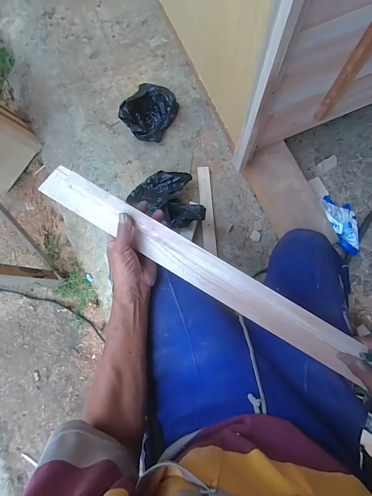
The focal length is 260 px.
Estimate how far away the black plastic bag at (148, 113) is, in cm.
76.6
